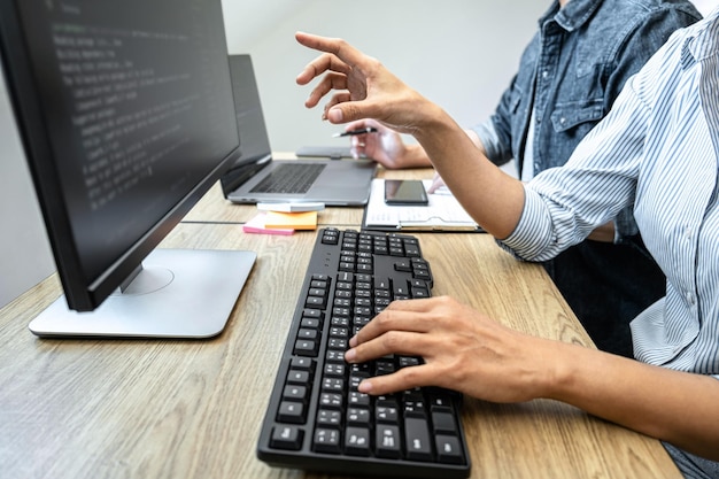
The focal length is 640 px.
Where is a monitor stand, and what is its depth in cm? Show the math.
Pixel: (160, 300)
Endpoints: (33, 332), (247, 275)
Span in the image = √((247 − 33)² + (332 − 275)²) = 221 px
Actual span ≈ 23.8 cm
Depth = focal length × actual span ÷ span in the image = 640 × 23.8 ÷ 221 = 68.9 cm
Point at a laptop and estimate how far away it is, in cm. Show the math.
Pixel: (284, 172)
Endpoints: (230, 71), (363, 205)
Span in the image = √((363 − 230)² + (205 − 71)²) = 189 px
Actual span ≈ 33.3 cm
Depth = focal length × actual span ÷ span in the image = 640 × 33.3 ÷ 189 = 112.8 cm
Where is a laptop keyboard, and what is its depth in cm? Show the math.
Pixel: (290, 178)
Endpoints: (252, 190), (323, 169)
Span in the image = √((323 − 252)² + (190 − 169)²) = 74 px
Actual span ≈ 13.0 cm
Depth = focal length × actual span ÷ span in the image = 640 × 13.0 ÷ 74 = 112.4 cm
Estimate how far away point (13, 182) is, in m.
1.117
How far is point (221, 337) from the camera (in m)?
0.659
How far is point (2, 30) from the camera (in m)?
0.482
